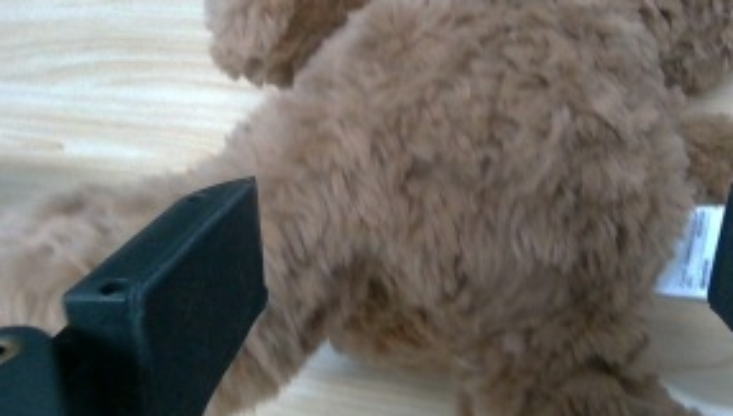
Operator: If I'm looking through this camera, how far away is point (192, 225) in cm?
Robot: It's about 7.7 cm away.
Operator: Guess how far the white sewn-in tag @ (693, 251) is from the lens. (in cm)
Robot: About 16.8 cm.
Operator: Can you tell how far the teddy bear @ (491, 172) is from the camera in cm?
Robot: Depth: 14.0 cm.
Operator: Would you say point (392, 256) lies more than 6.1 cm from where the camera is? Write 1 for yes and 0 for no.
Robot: 1
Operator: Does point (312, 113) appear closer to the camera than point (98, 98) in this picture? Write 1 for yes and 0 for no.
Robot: 1
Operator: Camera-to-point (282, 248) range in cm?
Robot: Maybe 14.2 cm.
